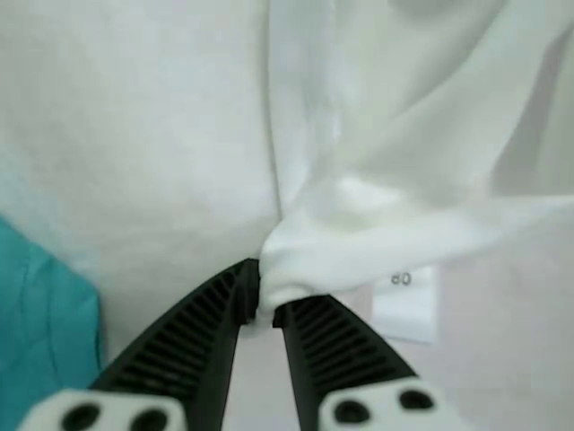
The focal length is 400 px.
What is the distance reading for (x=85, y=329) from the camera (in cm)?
12.7

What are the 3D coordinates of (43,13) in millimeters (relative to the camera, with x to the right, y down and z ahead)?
(-65, -53, 108)

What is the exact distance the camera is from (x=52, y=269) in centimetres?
12.4

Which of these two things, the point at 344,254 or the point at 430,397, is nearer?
the point at 430,397

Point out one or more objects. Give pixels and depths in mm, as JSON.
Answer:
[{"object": "small white sewn-in label", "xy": [405, 303], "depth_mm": 122}]

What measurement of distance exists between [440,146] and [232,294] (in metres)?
0.070

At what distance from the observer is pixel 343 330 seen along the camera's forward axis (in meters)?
0.097

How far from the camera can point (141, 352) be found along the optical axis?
89 millimetres

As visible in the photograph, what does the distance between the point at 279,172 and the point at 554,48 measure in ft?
0.255

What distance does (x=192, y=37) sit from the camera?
0.349 ft

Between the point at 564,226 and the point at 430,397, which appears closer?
the point at 430,397

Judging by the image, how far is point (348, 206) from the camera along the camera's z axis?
0.387 feet

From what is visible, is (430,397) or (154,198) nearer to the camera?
(430,397)

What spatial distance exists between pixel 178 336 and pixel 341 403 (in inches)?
1.62

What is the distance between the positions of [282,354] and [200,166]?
6.4 centimetres

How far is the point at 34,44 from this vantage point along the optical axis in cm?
11.0

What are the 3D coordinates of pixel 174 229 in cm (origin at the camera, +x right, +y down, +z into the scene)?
(-3.3, 0.4, 12.1)

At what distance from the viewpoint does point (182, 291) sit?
12.6 centimetres
